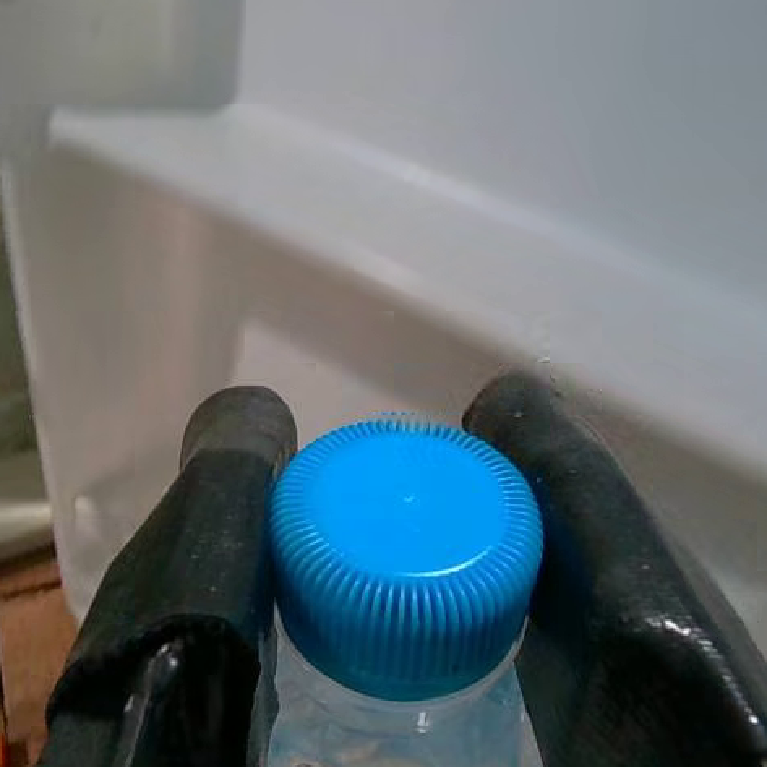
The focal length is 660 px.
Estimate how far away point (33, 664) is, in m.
0.532
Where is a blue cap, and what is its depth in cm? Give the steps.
Location: (409, 535)
Edge pixels: (274, 558), (539, 558)
Size in pixels = 539 - 274 = 265 px
True size: about 2.7 cm
Distance from the camera = focal length * true size / size in pixels = 660 * 2.7 / 265 = 6.7 cm
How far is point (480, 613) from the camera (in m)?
0.063
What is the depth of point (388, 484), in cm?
7.1
